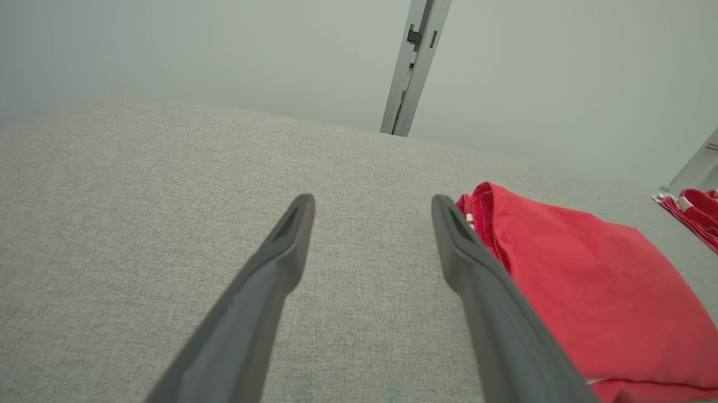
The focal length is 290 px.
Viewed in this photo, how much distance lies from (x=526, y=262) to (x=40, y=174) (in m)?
0.40

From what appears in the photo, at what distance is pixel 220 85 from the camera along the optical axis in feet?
2.14

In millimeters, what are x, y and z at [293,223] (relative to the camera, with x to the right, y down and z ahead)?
(-20, 7, 90)

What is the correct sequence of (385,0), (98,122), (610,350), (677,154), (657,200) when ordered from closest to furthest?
1. (610,350)
2. (98,122)
3. (657,200)
4. (385,0)
5. (677,154)

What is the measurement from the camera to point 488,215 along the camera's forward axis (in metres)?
0.23

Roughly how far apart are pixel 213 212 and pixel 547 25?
0.77m

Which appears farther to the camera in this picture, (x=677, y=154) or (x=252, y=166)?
(x=677, y=154)

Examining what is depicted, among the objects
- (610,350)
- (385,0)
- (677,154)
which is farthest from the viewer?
(677,154)

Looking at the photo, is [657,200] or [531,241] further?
[657,200]

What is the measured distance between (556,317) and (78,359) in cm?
27.5

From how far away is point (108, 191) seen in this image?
23.6 cm

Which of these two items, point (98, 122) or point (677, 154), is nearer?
point (98, 122)

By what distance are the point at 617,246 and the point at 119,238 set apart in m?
0.37

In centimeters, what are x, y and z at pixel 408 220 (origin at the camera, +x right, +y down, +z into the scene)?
(4.7, 1.8, 27.4)

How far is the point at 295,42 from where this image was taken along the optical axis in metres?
0.61

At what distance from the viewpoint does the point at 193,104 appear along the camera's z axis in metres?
0.41

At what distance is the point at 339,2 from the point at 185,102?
0.37 metres

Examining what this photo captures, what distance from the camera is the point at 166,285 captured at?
18.6cm

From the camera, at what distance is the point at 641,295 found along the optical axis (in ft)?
0.68

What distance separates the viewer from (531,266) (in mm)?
204

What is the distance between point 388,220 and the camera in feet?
0.89

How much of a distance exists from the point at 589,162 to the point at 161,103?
3.521ft

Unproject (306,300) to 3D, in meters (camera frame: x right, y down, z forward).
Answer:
(-0.034, 0.066, 0.197)
